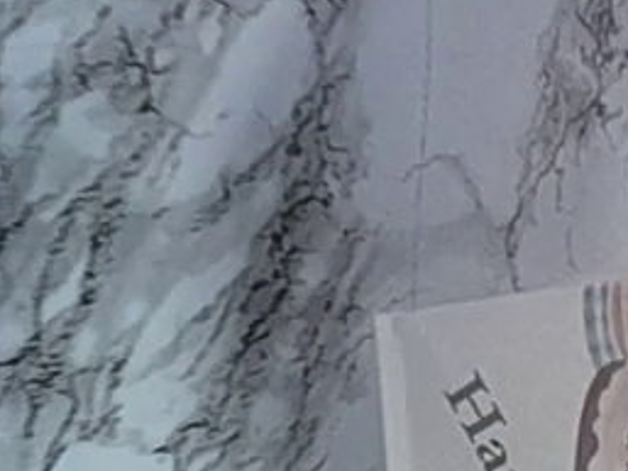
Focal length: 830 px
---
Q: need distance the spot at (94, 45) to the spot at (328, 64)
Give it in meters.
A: 0.070 metres
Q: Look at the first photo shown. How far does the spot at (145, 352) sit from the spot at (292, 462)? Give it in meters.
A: 0.051 metres
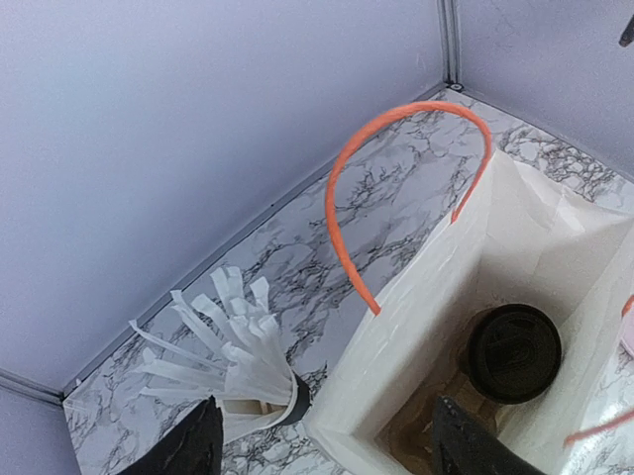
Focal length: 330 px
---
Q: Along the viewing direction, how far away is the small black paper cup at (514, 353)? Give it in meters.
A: 0.247 metres
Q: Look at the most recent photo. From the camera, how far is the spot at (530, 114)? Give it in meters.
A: 0.606 metres
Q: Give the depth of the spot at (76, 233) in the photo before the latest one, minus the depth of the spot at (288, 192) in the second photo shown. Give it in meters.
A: -0.425 metres
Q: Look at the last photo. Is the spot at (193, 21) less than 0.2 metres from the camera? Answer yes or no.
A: No
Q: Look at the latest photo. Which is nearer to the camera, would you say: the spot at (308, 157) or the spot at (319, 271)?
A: The spot at (319, 271)
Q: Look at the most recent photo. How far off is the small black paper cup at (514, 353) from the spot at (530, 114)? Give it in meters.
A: 0.600 metres
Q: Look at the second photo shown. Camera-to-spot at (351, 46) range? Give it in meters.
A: 0.529 metres
